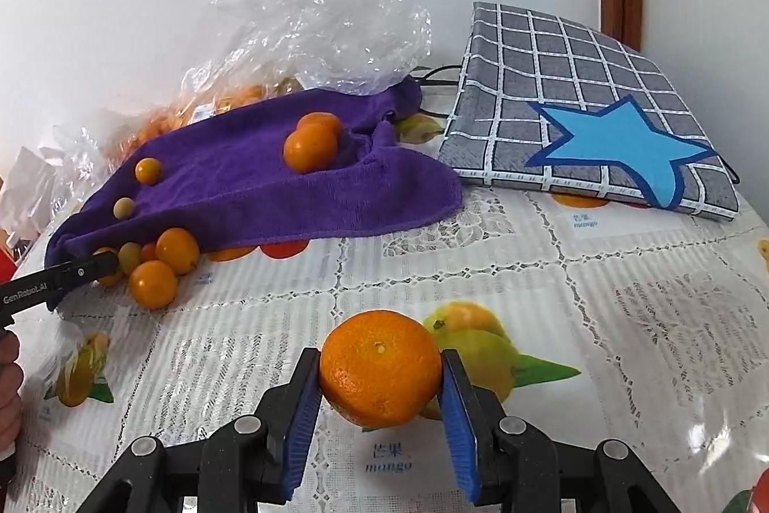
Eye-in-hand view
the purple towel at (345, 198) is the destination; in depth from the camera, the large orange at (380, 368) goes farther
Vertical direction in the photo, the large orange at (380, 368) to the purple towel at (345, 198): up.
